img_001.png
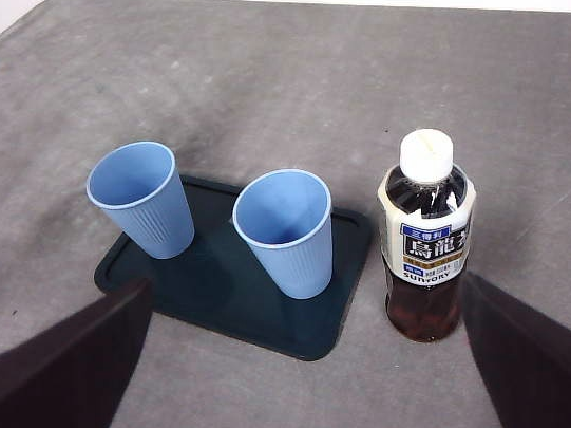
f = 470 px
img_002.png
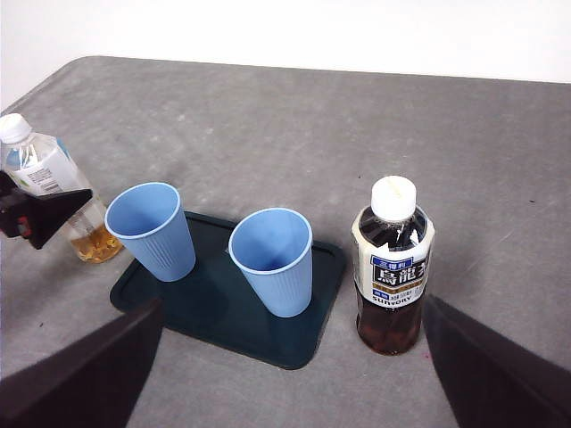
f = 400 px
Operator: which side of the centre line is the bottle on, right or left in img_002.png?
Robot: right
